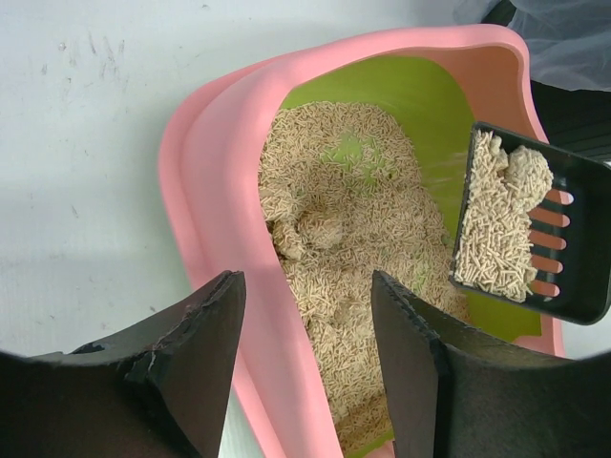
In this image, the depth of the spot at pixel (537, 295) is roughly 22.4 cm.
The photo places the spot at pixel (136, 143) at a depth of 28.8 cm.
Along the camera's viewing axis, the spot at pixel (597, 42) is 26.0 cm out.
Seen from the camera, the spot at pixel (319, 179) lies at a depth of 33.6 cm.
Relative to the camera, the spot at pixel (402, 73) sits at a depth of 32.0 cm.
